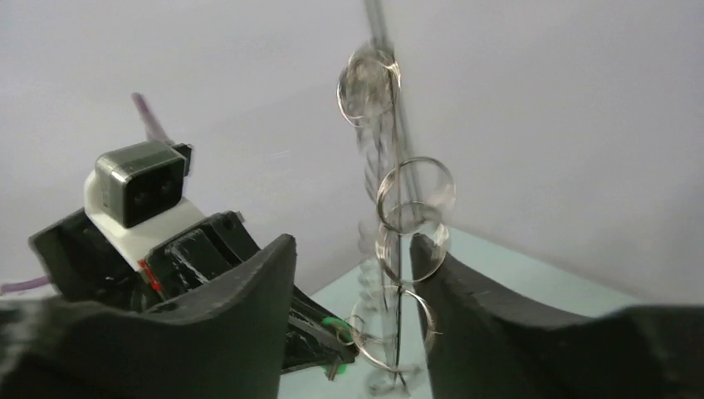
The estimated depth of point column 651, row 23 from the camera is 44.6 cm.
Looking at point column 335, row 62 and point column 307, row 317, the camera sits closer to point column 307, row 317.
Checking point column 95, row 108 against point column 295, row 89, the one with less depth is point column 95, row 108.
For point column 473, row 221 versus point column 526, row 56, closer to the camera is point column 526, row 56.
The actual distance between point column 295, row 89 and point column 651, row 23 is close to 60.7 cm.
